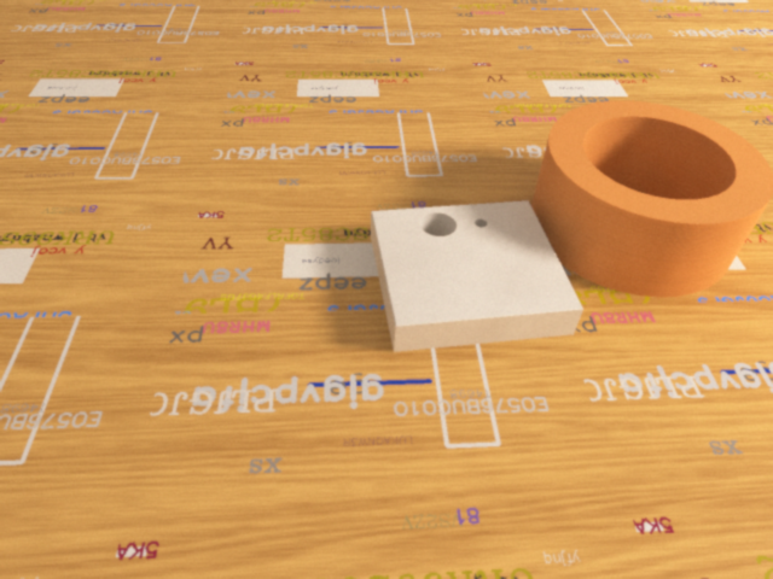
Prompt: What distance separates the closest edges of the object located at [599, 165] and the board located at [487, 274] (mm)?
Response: 5

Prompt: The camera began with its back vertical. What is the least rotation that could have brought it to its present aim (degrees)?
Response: 46

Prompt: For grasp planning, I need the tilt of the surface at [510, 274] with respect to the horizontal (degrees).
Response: 0

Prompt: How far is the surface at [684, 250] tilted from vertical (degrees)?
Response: 0

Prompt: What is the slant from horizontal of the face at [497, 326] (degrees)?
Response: 90

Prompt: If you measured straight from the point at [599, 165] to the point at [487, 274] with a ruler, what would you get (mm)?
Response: 125

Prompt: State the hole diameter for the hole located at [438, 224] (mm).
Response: 19

